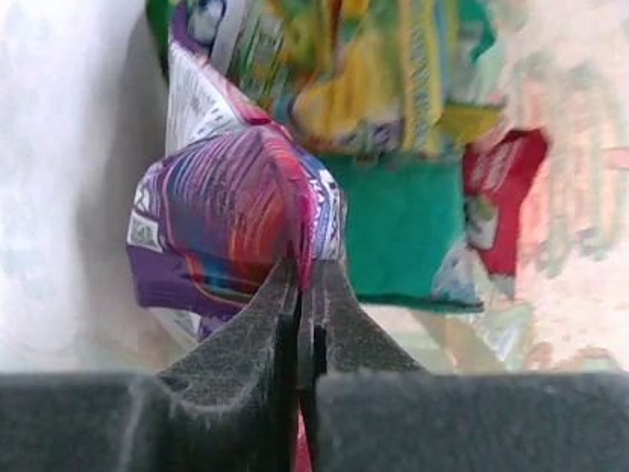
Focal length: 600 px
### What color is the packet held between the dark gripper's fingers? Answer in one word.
Purple

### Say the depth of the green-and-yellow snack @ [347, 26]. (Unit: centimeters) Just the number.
23.4

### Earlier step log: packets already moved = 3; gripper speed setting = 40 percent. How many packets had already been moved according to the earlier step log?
The log says 3 packets had already been moved.

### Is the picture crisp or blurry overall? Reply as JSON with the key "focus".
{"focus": "blurry"}

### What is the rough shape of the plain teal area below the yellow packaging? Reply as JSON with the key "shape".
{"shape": "rectangular"}

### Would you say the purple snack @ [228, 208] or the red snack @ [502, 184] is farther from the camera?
red snack

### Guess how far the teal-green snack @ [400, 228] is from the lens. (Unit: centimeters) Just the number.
25.5

